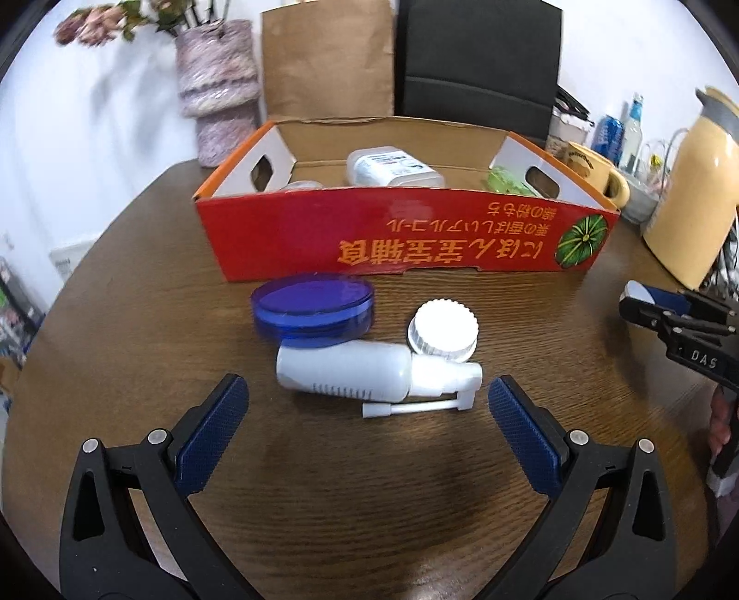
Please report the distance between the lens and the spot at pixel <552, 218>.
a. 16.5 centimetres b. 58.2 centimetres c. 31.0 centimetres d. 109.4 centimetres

a

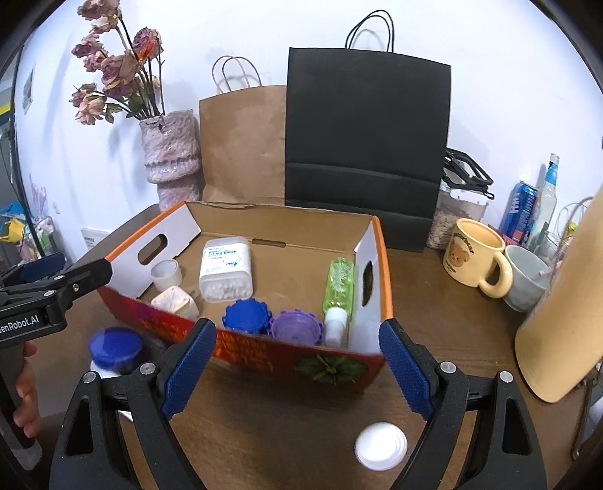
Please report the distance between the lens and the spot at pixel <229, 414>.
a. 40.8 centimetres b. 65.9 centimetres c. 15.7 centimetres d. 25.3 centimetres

c

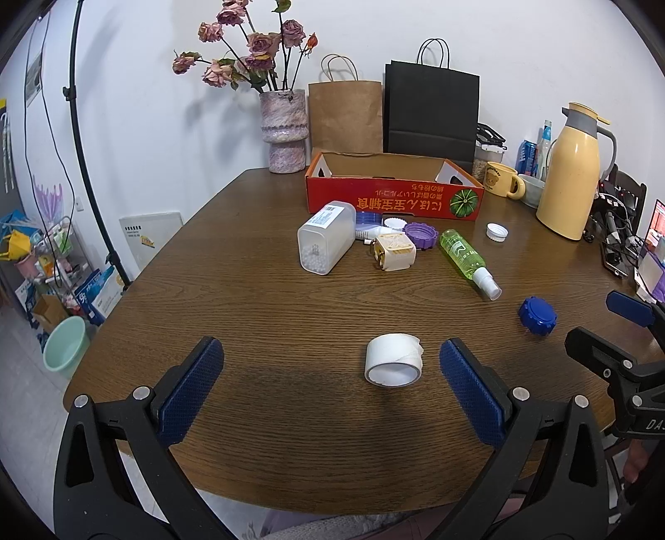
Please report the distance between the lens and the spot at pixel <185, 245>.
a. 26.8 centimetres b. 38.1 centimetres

b

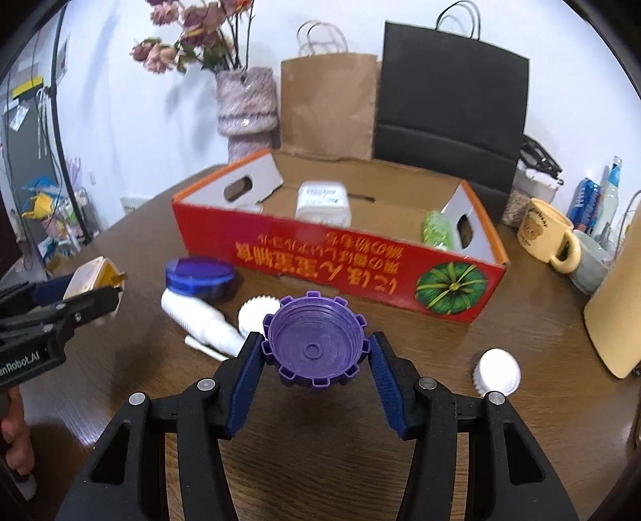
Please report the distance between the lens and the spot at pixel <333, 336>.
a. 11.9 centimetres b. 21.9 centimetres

a

